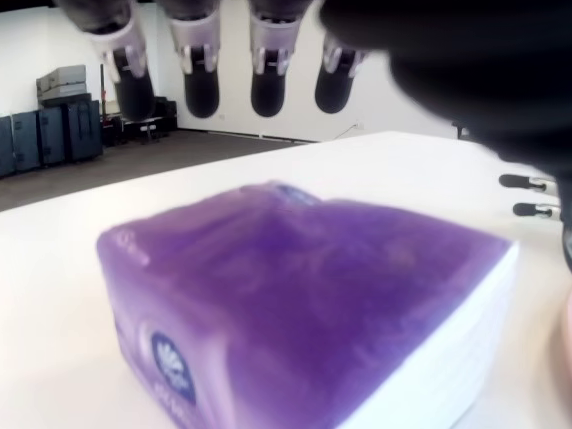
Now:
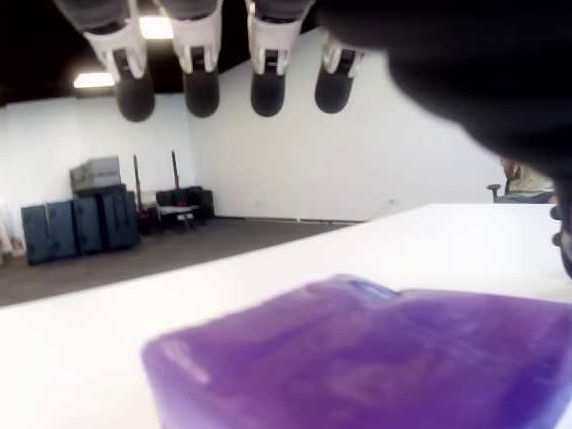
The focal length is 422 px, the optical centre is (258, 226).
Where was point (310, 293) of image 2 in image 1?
[241, 193]
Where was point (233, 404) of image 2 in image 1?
[166, 279]
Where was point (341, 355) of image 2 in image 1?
[259, 245]
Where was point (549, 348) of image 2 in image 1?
[444, 262]
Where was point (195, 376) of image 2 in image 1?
[139, 260]
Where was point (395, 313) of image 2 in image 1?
[313, 216]
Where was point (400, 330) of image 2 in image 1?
[313, 230]
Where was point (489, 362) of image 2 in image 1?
[383, 263]
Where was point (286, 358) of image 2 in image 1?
[213, 245]
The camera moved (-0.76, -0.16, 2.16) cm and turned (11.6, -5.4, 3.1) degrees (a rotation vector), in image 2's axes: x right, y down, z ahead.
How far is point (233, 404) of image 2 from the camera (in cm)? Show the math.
Same point in image 1: (166, 279)
Lens distortion: too large to triangulate
Depth ~ 8.7 cm
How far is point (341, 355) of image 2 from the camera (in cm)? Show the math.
Same point in image 1: (259, 245)
Lens distortion: too large to triangulate
Depth ~ 9.8 cm
